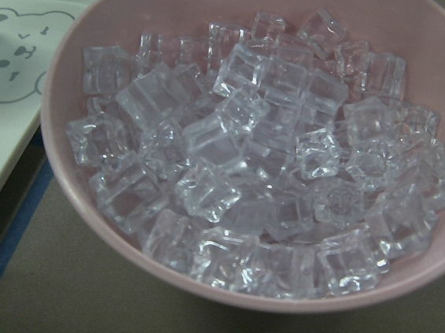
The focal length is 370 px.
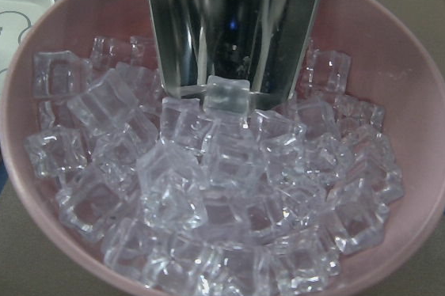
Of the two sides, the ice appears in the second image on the left.
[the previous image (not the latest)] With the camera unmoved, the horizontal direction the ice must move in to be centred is left.
